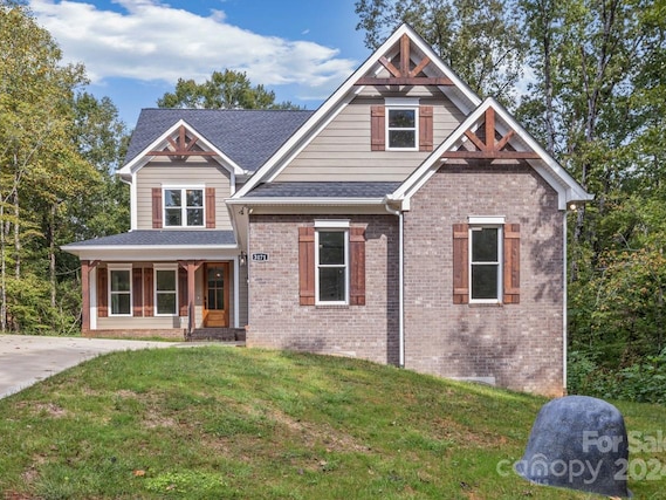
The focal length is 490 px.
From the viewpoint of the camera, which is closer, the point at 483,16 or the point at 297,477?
the point at 297,477

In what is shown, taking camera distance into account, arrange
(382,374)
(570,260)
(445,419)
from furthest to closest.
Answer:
(570,260) → (382,374) → (445,419)

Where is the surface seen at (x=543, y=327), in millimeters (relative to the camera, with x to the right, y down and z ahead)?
(4445, 1631, 10460)

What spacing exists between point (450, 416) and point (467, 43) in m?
21.4

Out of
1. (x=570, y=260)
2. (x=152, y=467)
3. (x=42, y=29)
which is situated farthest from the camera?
(x=42, y=29)

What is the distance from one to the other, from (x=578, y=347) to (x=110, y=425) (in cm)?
1422

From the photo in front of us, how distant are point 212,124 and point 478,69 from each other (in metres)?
14.0

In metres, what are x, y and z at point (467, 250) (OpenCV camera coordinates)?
(2.84, 0.00, 10.44)

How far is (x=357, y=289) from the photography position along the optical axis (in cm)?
1086

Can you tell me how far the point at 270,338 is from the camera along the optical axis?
10794 millimetres

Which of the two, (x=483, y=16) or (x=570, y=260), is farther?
(x=483, y=16)

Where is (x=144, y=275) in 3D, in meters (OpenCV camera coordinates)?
(-6.60, 0.90, 17.23)

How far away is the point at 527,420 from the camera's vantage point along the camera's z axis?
24.4ft

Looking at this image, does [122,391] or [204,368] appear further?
[204,368]

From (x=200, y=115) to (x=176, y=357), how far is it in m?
14.6

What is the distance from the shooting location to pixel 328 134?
38.8 ft

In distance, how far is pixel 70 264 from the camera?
27.8 m

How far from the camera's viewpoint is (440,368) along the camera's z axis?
34.2ft

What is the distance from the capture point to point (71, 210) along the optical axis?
27922mm

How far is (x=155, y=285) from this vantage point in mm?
17276

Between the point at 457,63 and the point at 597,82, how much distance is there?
28.4 feet

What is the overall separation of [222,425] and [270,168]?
7007 mm

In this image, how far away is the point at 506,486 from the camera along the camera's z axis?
16.7 ft
